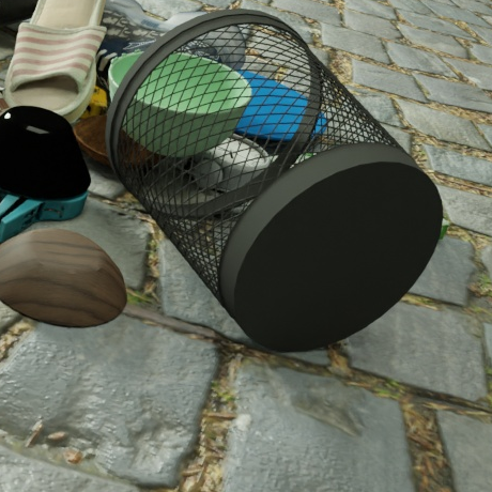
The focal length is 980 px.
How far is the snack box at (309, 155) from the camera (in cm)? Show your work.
Endpoints: (305, 153), (448, 231)
Physical span ≈ 18.1 cm
Span in the image = sqrt((448 - 305)^2 + (231 - 153)^2) = 163 px
Depth = focal length * physical span / span in the image = 980 * 18.1 / 163 = 108.8 cm
